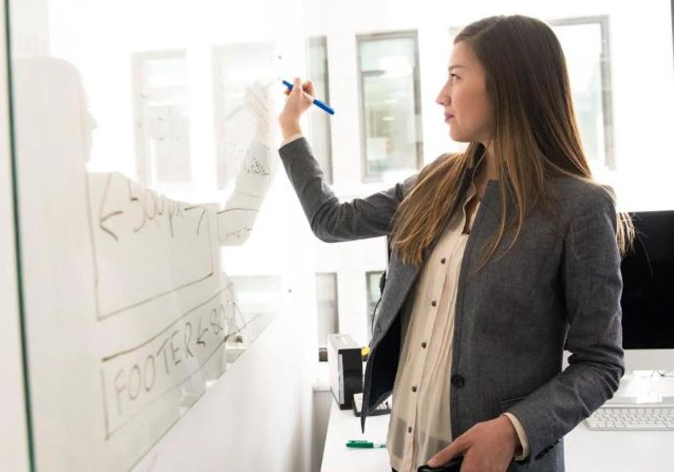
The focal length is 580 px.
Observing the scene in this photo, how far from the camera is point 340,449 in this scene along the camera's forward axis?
4.91ft

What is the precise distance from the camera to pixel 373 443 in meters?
1.50

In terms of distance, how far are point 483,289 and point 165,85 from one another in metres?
0.61

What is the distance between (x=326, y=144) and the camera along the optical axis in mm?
2355

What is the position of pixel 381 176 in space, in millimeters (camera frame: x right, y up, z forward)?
(181, 242, 2344)

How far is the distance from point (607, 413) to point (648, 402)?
0.59 ft

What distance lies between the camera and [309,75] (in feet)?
7.63

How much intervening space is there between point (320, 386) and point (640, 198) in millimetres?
1433

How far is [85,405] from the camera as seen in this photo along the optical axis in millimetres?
482

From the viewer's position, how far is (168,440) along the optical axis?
760 mm

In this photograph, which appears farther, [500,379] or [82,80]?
[500,379]

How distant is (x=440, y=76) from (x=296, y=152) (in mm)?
1198

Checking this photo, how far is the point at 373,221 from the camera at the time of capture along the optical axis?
4.28 ft

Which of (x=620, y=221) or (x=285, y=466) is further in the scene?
(x=285, y=466)

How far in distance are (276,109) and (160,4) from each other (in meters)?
0.72

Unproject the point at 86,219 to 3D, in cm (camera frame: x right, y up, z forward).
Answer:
(-21, 1, 49)

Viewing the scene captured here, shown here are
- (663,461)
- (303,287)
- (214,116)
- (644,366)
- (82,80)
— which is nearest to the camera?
(82,80)

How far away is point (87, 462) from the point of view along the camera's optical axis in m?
0.49

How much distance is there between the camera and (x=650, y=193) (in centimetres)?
222

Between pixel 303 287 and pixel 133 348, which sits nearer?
pixel 133 348

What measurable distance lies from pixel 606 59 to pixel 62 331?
92.0 inches

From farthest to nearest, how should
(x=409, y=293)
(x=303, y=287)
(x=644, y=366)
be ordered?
(x=303, y=287)
(x=644, y=366)
(x=409, y=293)

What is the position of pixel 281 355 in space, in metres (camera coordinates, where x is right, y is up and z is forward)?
(-0.15, -0.33, 1.58)
